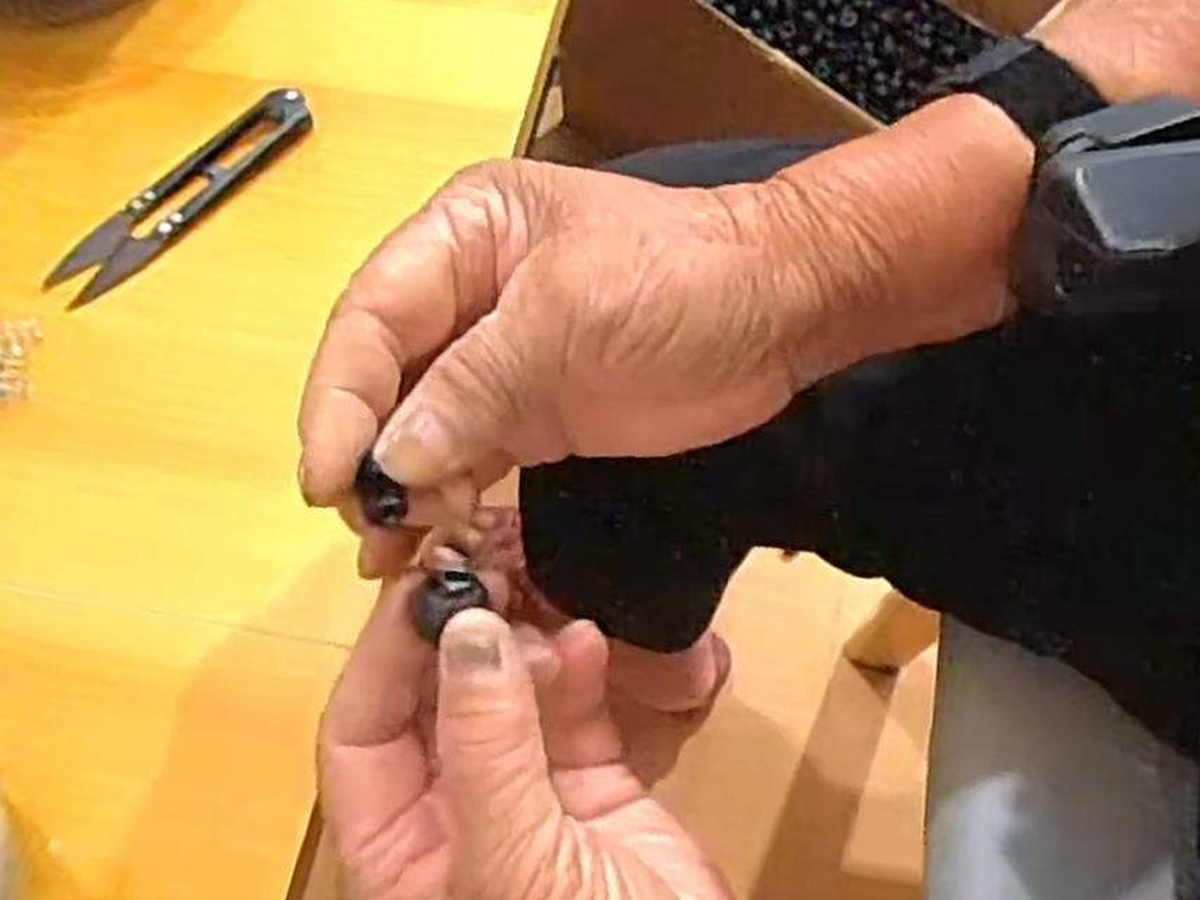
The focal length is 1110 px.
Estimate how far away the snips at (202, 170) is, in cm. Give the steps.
Edge pixels: (46, 289), (297, 88)
Physical size ≈ 10.6 cm
Size in pixels = √((297 - 46)² + (289 - 88)²) = 322 px
Distance = focal length · physical size / size in pixels = 1110 · 10.6 / 322 = 36.5 cm
